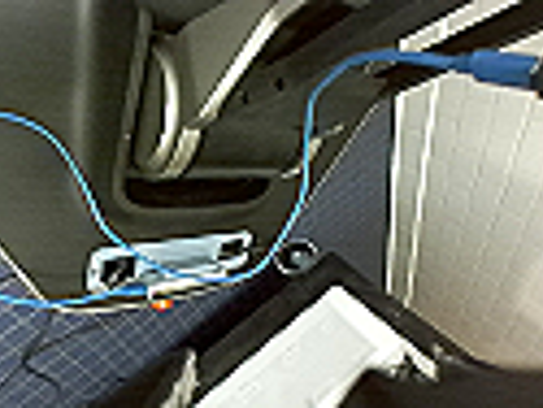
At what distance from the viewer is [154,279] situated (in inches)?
16.91

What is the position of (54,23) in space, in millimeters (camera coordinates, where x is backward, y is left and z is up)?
(-285, 165, 137)

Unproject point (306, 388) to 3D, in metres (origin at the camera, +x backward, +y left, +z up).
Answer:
(-0.885, -0.078, -0.422)

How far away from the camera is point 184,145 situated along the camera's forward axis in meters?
0.32

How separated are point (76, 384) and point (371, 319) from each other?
751mm

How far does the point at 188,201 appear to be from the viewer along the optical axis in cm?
42.9

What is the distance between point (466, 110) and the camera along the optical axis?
1101mm

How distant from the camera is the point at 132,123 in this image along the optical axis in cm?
33.2

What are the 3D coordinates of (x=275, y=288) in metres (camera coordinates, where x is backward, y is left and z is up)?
(-1.328, -0.013, -0.290)

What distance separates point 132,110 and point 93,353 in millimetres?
801

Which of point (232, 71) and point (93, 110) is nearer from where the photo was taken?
point (232, 71)

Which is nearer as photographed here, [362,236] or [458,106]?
[458,106]

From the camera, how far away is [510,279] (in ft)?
4.40

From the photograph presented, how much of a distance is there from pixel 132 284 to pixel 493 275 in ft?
4.39

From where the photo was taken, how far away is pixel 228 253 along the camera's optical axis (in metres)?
0.52

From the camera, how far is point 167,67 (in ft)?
1.01

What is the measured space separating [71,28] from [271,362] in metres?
0.84

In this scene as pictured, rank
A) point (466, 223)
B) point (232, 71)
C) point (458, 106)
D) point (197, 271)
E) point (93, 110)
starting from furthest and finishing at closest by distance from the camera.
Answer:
point (466, 223), point (458, 106), point (197, 271), point (93, 110), point (232, 71)

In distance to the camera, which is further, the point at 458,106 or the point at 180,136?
the point at 458,106

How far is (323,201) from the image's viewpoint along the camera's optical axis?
1.27 meters

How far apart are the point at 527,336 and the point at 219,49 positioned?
1.59m

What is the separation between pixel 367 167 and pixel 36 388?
112.8 cm

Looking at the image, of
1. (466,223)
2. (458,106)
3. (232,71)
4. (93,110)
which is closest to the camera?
(232,71)
